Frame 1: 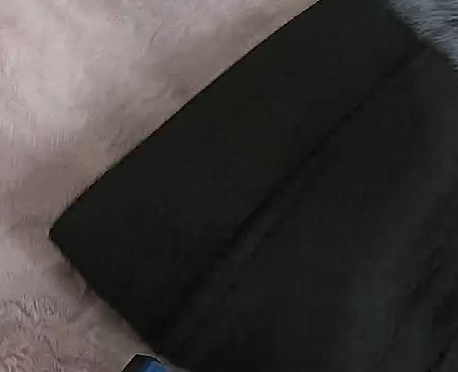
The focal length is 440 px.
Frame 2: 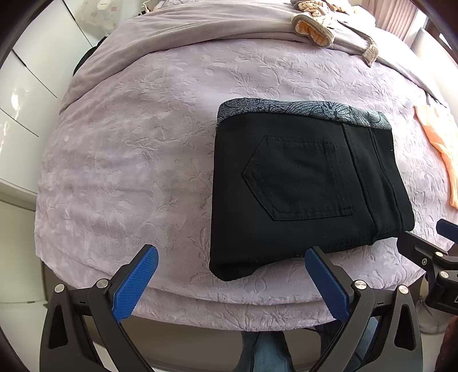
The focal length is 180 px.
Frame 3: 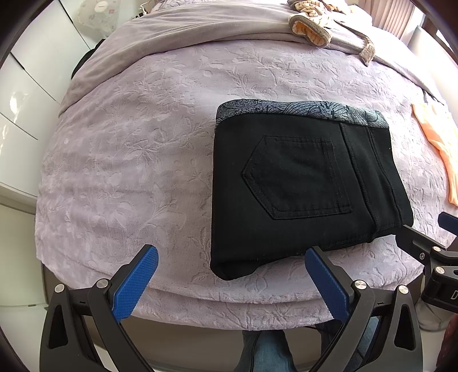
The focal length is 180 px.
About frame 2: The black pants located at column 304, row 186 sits 163mm from the camera.
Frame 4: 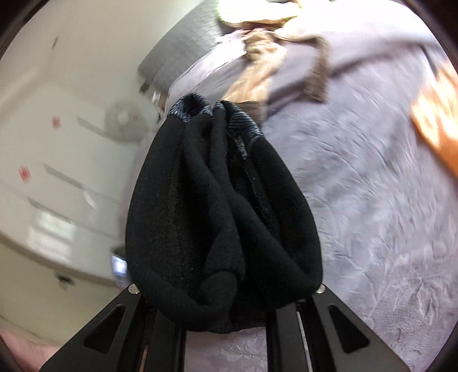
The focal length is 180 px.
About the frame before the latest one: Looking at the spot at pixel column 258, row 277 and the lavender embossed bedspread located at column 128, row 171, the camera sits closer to the spot at pixel column 258, row 277.
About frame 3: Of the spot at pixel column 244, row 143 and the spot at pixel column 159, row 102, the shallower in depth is the spot at pixel column 244, row 143.
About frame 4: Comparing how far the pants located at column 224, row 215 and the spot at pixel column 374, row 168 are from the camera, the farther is the spot at pixel column 374, row 168.
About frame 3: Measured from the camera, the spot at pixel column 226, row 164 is 178mm away.
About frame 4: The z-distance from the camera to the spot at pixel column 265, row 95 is 332mm.
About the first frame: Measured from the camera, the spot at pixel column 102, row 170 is 164mm away.
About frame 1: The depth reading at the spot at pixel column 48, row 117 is 162mm.
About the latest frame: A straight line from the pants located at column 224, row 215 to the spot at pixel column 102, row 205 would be 1821mm long.
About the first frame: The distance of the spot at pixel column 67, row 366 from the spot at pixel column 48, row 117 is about 91mm.
